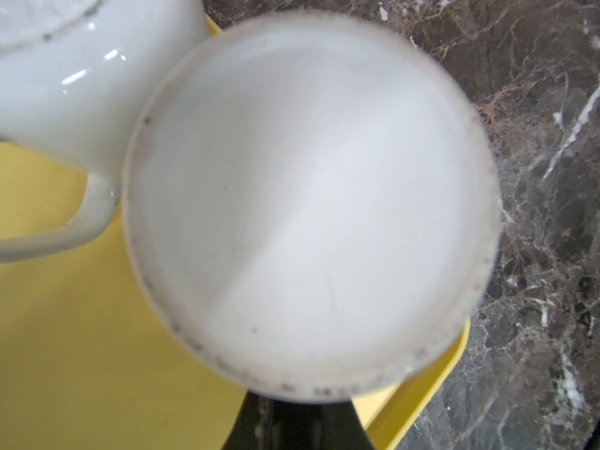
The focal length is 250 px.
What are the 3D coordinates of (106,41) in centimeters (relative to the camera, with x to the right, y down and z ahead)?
(-5.2, -4.6, 6.6)

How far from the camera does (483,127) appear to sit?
173 mm

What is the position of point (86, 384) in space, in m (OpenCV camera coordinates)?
(-0.108, 0.076, 0.125)

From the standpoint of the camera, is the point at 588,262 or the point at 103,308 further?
the point at 588,262

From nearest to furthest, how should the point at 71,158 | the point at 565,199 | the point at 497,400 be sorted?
the point at 71,158 → the point at 497,400 → the point at 565,199

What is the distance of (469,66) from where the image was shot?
181 millimetres

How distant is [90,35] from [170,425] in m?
0.153

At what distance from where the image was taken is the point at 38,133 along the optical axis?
0.238 ft

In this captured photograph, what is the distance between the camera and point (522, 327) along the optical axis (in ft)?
0.494

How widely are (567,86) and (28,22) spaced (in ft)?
0.951

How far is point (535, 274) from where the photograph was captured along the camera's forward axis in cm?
15.7

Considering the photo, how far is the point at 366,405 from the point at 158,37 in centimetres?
17.1

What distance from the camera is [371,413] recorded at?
13.2cm

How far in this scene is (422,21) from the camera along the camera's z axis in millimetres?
186

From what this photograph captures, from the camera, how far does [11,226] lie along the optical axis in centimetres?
13.5

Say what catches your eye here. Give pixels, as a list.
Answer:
- smooth-base mug (311, 202)

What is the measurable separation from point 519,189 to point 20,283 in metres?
0.298

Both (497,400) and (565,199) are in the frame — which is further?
(565,199)
